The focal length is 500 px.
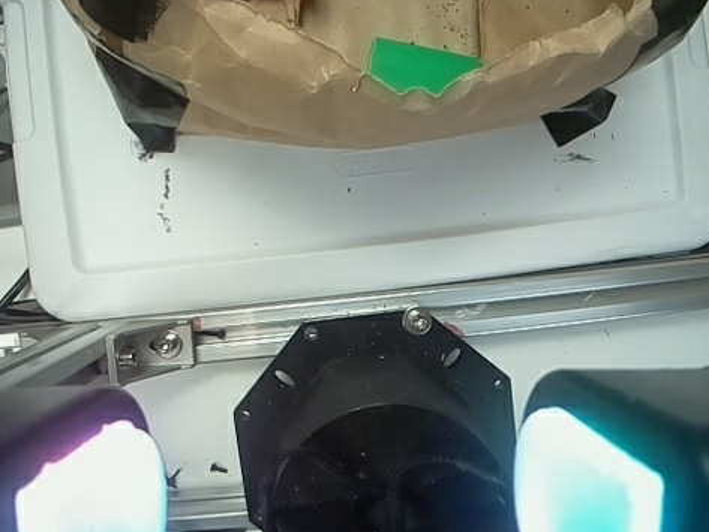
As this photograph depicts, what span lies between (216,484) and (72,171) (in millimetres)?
196

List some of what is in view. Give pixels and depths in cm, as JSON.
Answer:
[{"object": "metal rail", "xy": [618, 304], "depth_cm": 28.9}]

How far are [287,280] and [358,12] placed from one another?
161 mm

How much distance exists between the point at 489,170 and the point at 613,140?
0.257ft

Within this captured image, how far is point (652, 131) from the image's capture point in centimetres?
29.2

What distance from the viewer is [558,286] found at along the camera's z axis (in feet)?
0.944

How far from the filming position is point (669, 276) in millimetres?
293

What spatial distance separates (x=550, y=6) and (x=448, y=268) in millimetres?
167

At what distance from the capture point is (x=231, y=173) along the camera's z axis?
0.272 m

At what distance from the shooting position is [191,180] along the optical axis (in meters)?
0.270

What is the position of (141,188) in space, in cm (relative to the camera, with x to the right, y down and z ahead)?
(-11.9, -4.3, 26.8)

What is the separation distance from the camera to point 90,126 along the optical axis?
0.870 ft

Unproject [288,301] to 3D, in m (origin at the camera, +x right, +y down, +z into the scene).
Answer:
(-0.037, 0.020, 0.277)

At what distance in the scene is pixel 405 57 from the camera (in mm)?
275

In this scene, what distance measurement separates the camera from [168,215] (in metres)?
0.270
